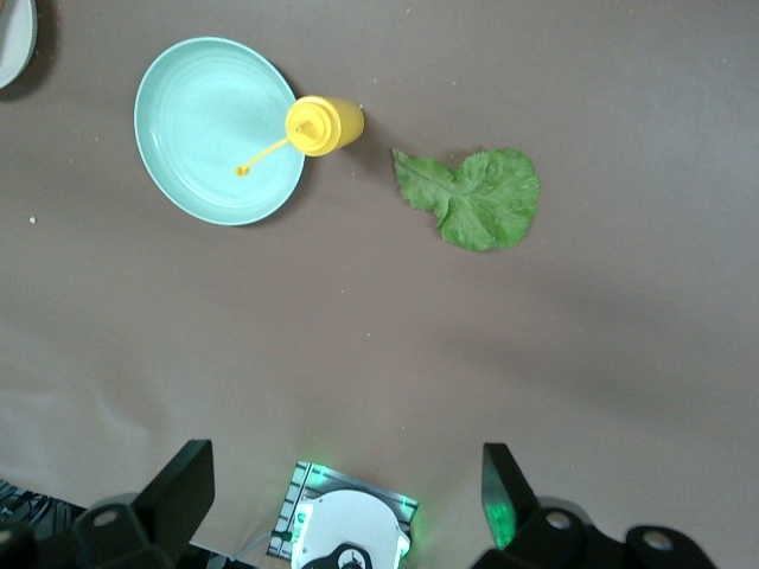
To center the lettuce seen at (474, 196) on the tool axis, the gripper moves 12 centimetres to the right and 12 centimetres up.
